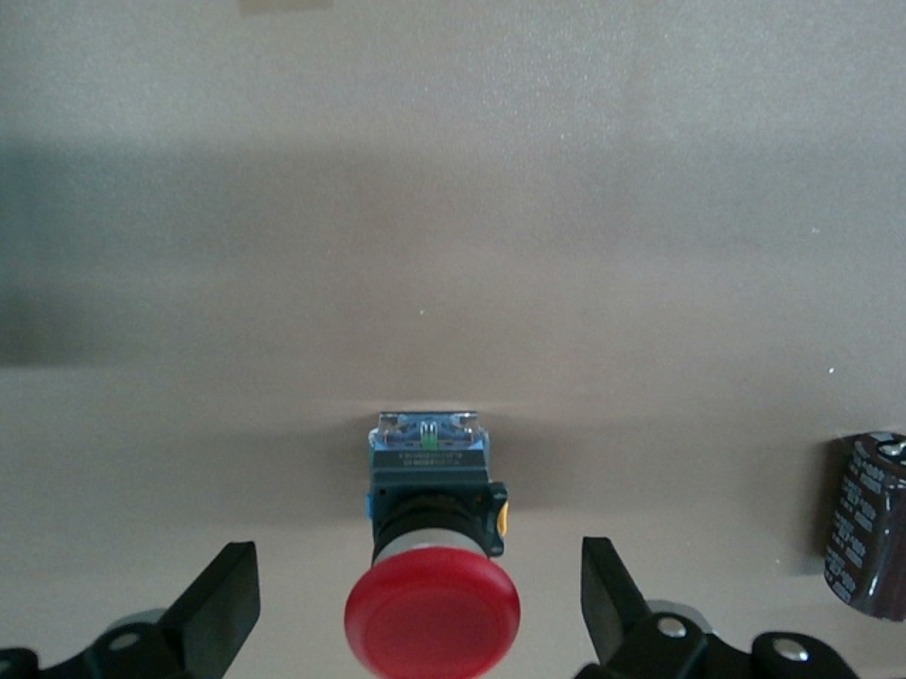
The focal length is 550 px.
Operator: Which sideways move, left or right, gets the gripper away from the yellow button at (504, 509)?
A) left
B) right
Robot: A
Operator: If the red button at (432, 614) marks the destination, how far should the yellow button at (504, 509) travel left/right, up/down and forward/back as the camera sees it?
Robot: left by 2 centimetres / down by 1 centimetre / back by 4 centimetres
